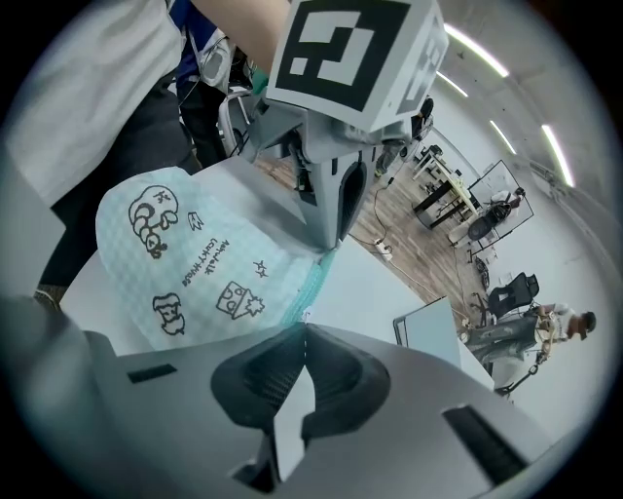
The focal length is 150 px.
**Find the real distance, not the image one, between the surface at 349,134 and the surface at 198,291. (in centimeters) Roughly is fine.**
14

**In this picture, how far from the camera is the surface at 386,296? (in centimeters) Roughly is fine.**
17

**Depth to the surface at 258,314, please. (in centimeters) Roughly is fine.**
10

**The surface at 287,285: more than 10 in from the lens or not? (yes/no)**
no

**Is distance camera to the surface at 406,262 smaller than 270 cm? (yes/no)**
yes

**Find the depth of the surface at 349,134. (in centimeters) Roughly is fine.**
7

